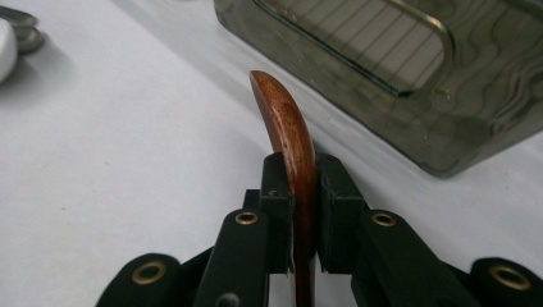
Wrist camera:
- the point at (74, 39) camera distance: 6.3 inches
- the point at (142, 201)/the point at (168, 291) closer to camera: The point at (168, 291)
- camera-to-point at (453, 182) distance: 4.8 inches
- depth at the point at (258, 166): 4.9 inches
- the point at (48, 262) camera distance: 4.3 inches
